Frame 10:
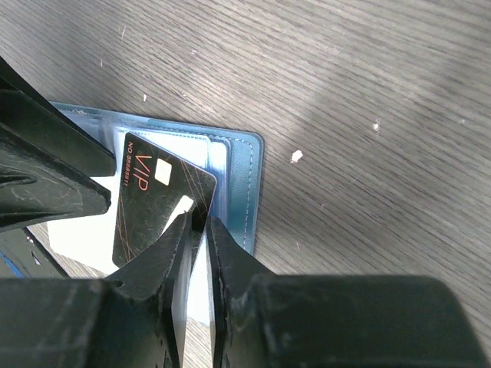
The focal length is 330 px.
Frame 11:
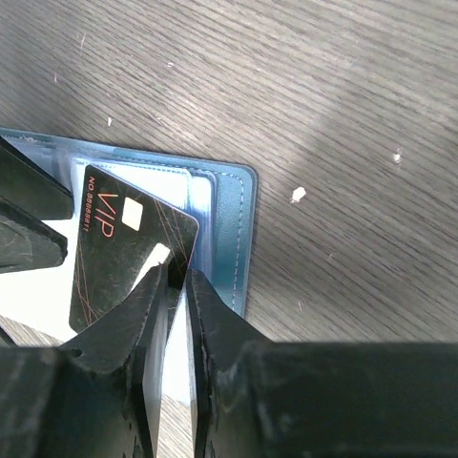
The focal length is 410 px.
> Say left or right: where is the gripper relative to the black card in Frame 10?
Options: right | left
right
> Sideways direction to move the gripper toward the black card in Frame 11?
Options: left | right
left
